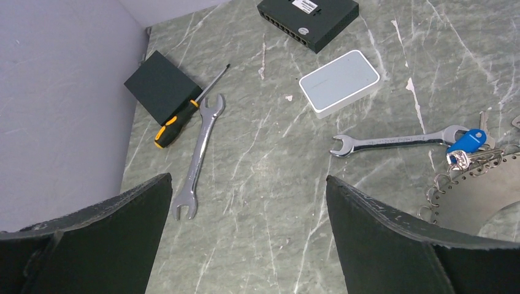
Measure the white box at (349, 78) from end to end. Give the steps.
Physical span ≈ 10.4 cm
Edge pixels: (308, 100), (372, 66)
Span in pixels = √((372 − 308)² + (100 − 66)²) = 72 px
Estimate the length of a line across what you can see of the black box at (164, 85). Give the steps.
Physical span ≈ 9.7 cm
Edge pixels: (144, 106), (180, 70)
Span in pixels = √((180 − 144)² + (106 − 70)²) = 51 px
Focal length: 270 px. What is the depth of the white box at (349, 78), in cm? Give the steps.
Depth = focal length × physical span ÷ span in pixels = 270 × 10.4 ÷ 72 = 39.0 cm
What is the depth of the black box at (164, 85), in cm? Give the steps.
Depth = focal length × physical span ÷ span in pixels = 270 × 9.7 ÷ 51 = 51.4 cm
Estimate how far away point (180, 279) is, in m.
0.389
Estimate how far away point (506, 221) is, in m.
0.291
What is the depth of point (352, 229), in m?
0.106
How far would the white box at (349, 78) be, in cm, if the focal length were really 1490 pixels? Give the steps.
Depth = focal length × physical span ÷ span in pixels = 1490 × 10.4 ÷ 72 = 215.2 cm
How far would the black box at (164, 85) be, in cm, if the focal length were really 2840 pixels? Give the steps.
Depth = focal length × physical span ÷ span in pixels = 2840 × 9.7 ÷ 51 = 540.2 cm
